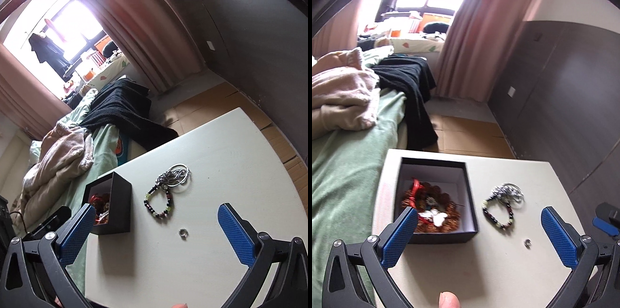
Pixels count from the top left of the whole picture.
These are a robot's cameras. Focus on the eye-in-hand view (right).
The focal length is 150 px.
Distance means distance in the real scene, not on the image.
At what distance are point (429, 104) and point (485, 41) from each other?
0.841m

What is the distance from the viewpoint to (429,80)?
993 millimetres

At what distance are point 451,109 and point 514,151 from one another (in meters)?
0.714

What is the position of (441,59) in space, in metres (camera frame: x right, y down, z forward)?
(-0.246, -0.904, 1.164)

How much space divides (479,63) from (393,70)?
1042 mm

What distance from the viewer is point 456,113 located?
134.8 centimetres

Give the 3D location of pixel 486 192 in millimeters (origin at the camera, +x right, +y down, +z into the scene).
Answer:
(39, 72, 268)

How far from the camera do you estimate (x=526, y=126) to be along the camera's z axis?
0.988 metres

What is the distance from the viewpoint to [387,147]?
12.47 inches

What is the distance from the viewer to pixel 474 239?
0.636 ft

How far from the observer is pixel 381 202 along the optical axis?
0.640ft

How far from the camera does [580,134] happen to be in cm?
56.2

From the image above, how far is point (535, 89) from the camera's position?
35.29 inches

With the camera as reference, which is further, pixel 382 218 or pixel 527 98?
pixel 527 98

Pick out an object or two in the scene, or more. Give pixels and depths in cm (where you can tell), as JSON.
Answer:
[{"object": "small silver ring", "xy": [527, 243]}, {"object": "pink blanket", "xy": [331, 95]}, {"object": "cream table", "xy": [501, 261], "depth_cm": 17.4}, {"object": "black garment", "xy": [411, 83], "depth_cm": 55.8}, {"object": "black box", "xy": [471, 204], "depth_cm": 18.3}, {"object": "dark bead bracelet", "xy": [499, 215]}]

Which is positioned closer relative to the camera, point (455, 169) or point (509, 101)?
point (455, 169)

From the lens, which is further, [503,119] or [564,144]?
[503,119]

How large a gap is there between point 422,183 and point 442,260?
4.57 inches
